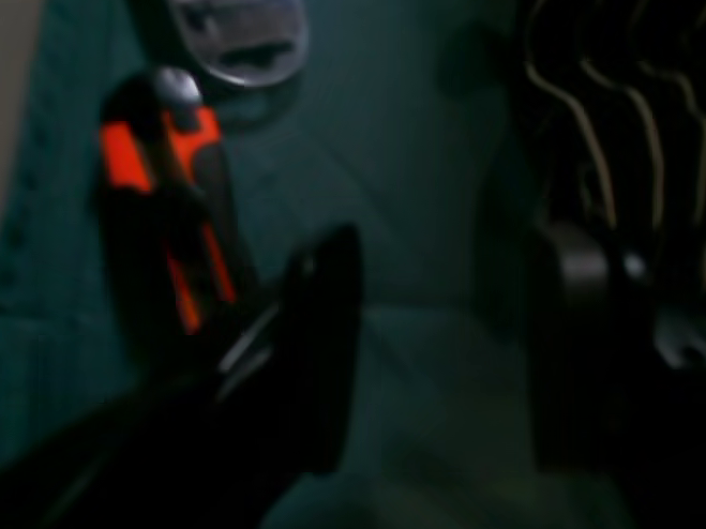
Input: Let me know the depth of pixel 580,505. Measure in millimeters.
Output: Roughly 209 millimeters from the viewpoint.
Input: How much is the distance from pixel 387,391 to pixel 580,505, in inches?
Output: Looks like 3.5 inches.
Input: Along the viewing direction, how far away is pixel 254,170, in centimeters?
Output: About 24.6 centimeters from the camera.
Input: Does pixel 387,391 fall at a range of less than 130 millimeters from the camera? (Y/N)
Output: N.
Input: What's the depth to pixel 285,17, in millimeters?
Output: Depth: 255 millimeters.
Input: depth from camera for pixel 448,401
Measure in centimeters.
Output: I'd say 22.0 centimeters.
